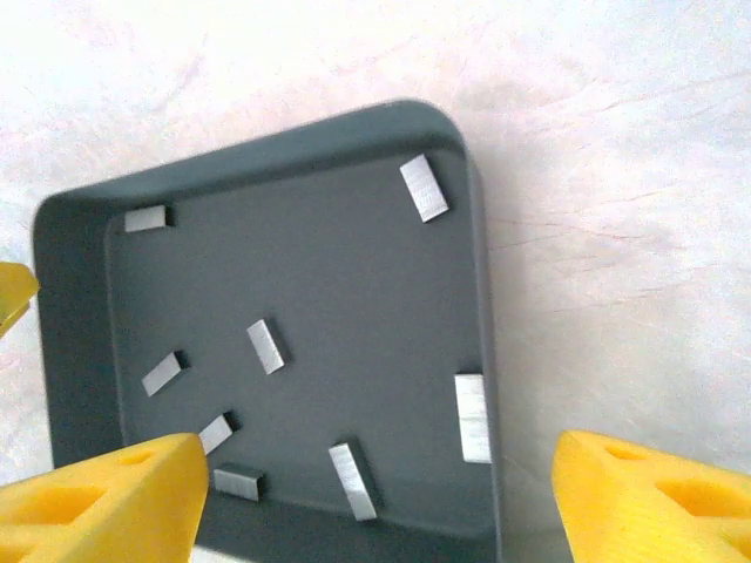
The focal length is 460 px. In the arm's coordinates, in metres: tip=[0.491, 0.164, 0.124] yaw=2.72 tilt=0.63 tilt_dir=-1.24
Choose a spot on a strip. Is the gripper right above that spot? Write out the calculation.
Strip: pixel (472, 416)
Going straight down, the gripper lands at: (487, 369)
Offset right in the image: about -0.008 m
Offset up in the image: about -0.021 m
Image right, in the arm's axes = (cos(yaw), sin(yaw)) = (cos(2.72), sin(2.72)) = (-0.912, 0.409)
Image up, in the arm's axes = (-sin(yaw), cos(yaw)) = (-0.409, -0.912)
Move = offset right * image right + offset up * image up = -0.008 * (-0.912, 0.409) + (-0.021) * (-0.409, -0.912) = (0.016, 0.016) m
Goal = tip + move = (0.491, 0.164) + (0.016, 0.016) = (0.507, 0.180) m
Distance to move = sqrt(0.016^2 + 0.016^2) = 0.023 m
Lined up (within 0.02 m)? 0.023 >= 0.02, so no
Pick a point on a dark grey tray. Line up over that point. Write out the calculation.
Dark grey tray: pixel (70, 305)
Going straight down, the gripper lands at: (487, 369)
Offset right in the image: about -0.258 m
Offset up in the image: about 0.020 m
Image right, in the arm's axes = (cos(yaw), sin(yaw)) = (cos(2.72), sin(2.72)) = (-0.912, 0.409)
Image up, in the arm's axes = (-sin(yaw), cos(yaw)) = (-0.409, -0.912)
Move = offset right * image right + offset up * image up = -0.258 * (-0.912, 0.409) + 0.020 * (-0.409, -0.912) = (0.227, -0.124) m
Goal = tip + move = (0.491, 0.164) + (0.227, -0.124) = (0.718, 0.040) m
Distance to move = sqrt(0.227^2 + (-0.124)^2) = 0.259 m
Already lined up (within 0.02 m)? 0.259 >= 0.02, so no
